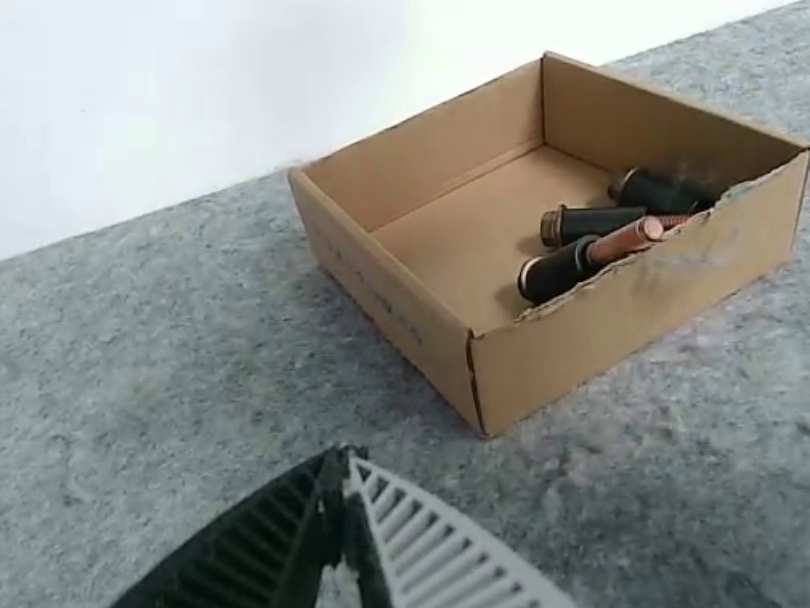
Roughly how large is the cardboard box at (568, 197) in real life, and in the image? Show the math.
Actual size ≈ 16.0 cm
Opposite edges: (371, 317), (715, 110)
Apparent size = sqrt((715 - 371)^2 + (317 - 110)^2) = 401 px
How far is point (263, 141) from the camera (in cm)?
43.9
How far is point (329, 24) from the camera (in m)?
0.410
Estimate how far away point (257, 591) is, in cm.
9.3
